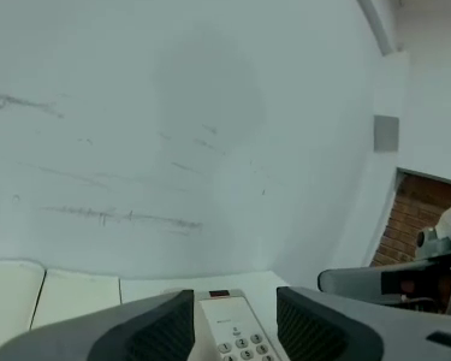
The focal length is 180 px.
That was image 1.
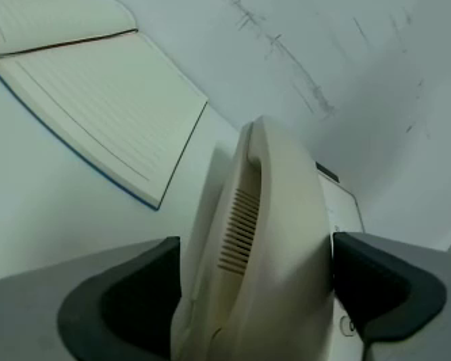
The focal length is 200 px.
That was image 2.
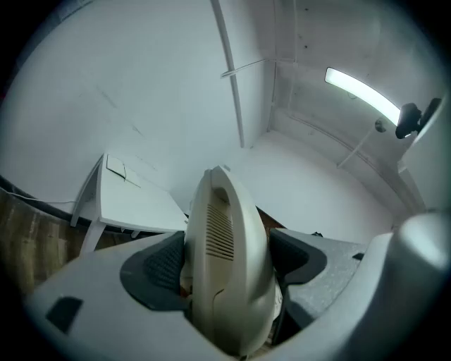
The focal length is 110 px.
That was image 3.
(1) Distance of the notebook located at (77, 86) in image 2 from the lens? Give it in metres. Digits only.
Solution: 0.130
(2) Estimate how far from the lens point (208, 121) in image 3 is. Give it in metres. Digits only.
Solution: 1.155
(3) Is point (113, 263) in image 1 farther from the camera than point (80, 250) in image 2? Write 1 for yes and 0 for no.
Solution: 1
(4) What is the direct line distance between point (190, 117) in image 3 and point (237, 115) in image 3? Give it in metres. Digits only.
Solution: 0.788
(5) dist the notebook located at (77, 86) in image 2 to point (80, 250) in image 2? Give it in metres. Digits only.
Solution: 0.116
